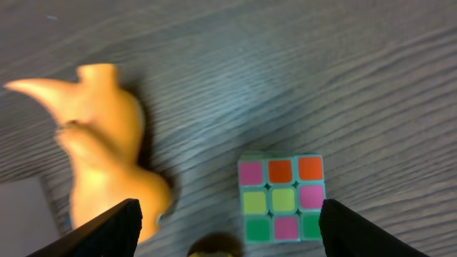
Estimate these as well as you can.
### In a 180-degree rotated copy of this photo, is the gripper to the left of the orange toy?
yes

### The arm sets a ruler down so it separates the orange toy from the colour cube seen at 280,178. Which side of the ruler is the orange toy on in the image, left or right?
left

